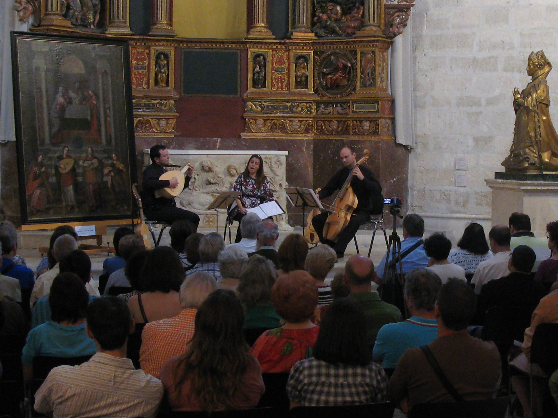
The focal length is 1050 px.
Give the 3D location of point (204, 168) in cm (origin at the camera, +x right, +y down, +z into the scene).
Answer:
(-93, -52, 1344)

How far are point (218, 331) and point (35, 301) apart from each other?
2.46 meters

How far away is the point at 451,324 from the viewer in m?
4.49

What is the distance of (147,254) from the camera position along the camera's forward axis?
5.79 m

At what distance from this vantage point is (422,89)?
14708mm

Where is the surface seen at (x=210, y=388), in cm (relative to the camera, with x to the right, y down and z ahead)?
(-26, 69, 407)

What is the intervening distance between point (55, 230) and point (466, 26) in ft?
27.4

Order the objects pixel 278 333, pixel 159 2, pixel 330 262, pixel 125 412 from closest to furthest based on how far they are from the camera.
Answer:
pixel 125 412 → pixel 278 333 → pixel 330 262 → pixel 159 2

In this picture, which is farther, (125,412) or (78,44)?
(78,44)

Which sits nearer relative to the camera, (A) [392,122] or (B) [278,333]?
(B) [278,333]

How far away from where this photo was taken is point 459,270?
22.6ft

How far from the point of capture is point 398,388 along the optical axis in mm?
4409

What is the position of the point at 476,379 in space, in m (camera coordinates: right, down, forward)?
(0.84, 0.73, 4.41)

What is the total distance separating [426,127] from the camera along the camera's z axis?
14671mm

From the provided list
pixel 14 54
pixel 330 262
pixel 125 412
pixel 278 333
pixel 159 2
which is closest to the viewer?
pixel 125 412

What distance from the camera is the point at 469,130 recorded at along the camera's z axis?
14.4m

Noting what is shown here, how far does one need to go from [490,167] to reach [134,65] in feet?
16.3

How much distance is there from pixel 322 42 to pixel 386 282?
7.43 metres

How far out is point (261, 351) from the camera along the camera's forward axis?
4877 mm

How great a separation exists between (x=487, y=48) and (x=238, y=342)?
10941 mm

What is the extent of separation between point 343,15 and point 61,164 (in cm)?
453

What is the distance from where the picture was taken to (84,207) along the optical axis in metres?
12.3
